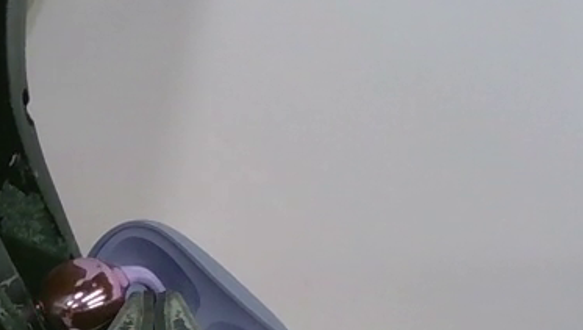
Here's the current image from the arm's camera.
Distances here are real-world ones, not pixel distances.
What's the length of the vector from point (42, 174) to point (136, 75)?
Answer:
approx. 58.7 centimetres
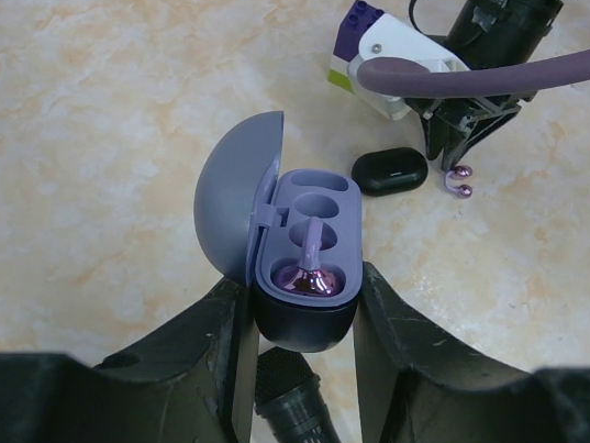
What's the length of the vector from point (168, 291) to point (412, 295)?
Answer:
approx. 19.7 centimetres
